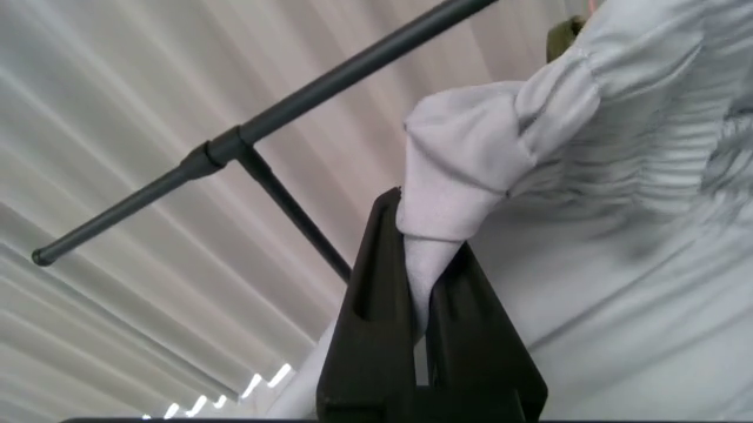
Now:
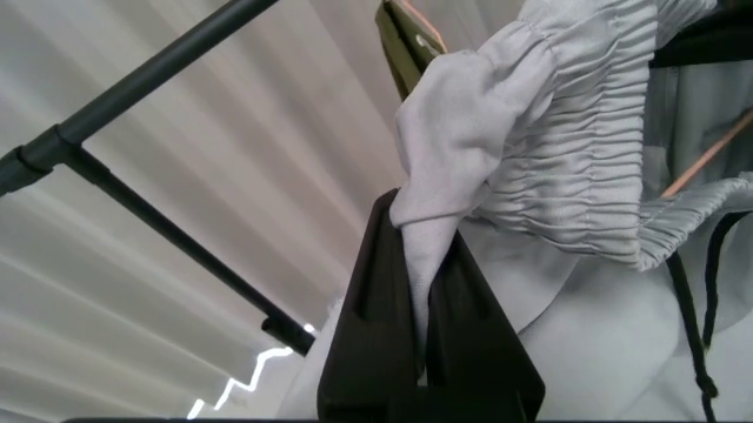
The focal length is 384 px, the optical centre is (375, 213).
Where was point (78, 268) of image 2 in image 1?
[211, 229]
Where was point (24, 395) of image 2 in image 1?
[157, 324]
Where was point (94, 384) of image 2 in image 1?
[207, 330]
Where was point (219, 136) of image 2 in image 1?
[349, 129]
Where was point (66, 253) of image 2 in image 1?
[204, 215]
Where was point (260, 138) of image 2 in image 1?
[387, 135]
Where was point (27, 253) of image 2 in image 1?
[177, 210]
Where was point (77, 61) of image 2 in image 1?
[241, 50]
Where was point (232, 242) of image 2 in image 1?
[342, 229]
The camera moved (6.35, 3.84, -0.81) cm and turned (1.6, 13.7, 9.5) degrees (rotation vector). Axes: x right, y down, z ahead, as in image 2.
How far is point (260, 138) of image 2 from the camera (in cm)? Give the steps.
Same point in image 1: (387, 135)
Lens distortion: small
Without the rotation = (387, 135) rotated by (-1.6, -13.7, -9.5) degrees = (282, 151)
Disparity in x = 282 − 260 = 22 px
Pixels from centre = 282 − 375 = -93 px
Depth = (focal length × move right − pixels from centre × move ahead) ÷ disparity = (384 × 6.35 − (-93) × (-0.81)) ÷ 22 = (2438.4 − 75.33) ÷ 22 = 2363.07 ÷ 22 = 107.4 cm
